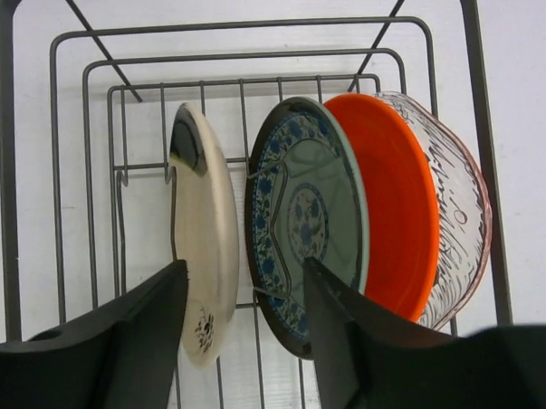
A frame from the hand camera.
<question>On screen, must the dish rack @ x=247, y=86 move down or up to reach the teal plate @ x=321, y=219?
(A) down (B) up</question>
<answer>(A)</answer>
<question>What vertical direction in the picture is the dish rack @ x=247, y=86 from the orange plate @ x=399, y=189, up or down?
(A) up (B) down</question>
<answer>(A)</answer>
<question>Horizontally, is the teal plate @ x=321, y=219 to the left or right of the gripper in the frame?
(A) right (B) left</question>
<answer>(A)</answer>
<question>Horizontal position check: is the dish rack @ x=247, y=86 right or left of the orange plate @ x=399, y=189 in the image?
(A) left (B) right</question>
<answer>(A)</answer>
